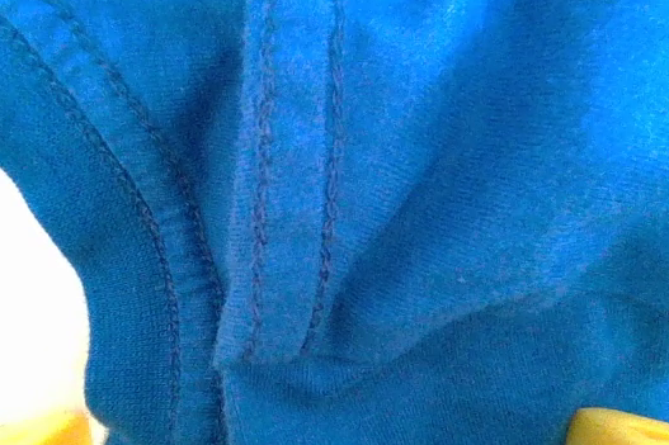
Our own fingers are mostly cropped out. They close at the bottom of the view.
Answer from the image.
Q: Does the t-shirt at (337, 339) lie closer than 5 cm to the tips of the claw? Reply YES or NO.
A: YES
